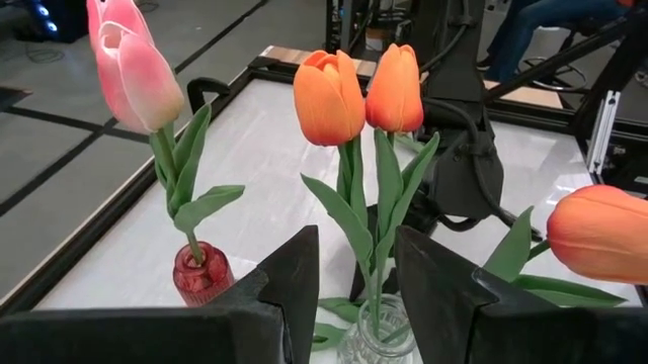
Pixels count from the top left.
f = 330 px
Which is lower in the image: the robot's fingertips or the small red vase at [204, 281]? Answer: the small red vase at [204, 281]
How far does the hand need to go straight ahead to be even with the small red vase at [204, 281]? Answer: 0.154 meters
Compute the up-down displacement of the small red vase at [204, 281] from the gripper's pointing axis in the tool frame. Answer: down by 0.130 meters
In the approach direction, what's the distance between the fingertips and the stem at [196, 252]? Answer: 0.153 meters
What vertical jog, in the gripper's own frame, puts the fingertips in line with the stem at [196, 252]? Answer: down by 0.098 meters
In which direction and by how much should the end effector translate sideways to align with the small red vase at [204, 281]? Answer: left by 0.124 meters
